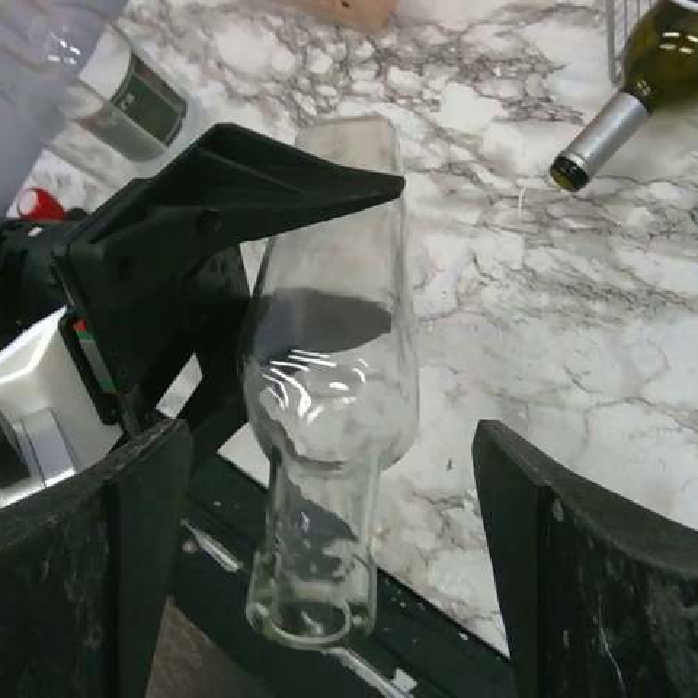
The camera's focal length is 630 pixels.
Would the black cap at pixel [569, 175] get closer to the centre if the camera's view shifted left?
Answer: No
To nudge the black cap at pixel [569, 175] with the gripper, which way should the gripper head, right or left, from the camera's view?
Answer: Right
